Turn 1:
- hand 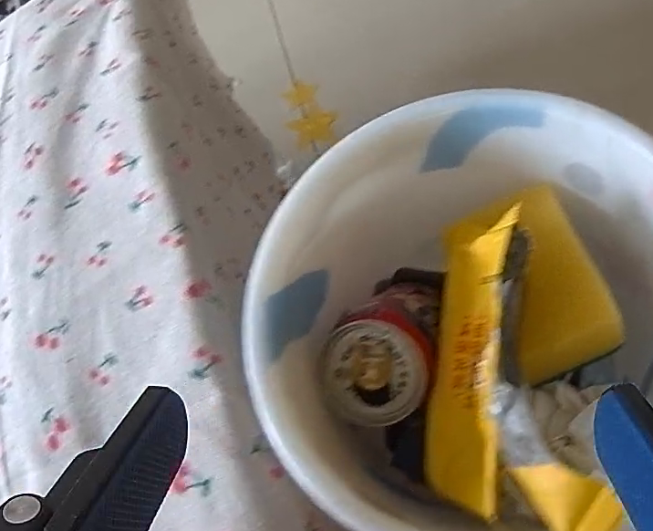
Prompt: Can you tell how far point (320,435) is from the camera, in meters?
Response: 0.201 m.

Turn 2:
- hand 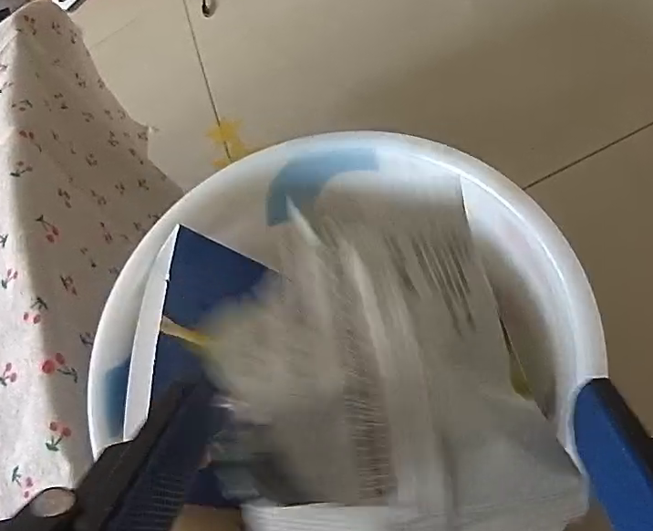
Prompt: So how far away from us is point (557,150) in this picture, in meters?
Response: 0.516 m.

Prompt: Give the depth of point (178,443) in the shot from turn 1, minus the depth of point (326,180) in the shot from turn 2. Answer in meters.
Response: -0.127 m.

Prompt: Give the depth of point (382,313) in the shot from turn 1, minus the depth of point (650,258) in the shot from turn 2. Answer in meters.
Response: -0.206 m.

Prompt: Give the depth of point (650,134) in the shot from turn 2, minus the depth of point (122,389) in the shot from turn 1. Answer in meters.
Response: 0.279 m.

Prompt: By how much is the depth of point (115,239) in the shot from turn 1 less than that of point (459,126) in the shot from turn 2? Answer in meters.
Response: 0.319 m.

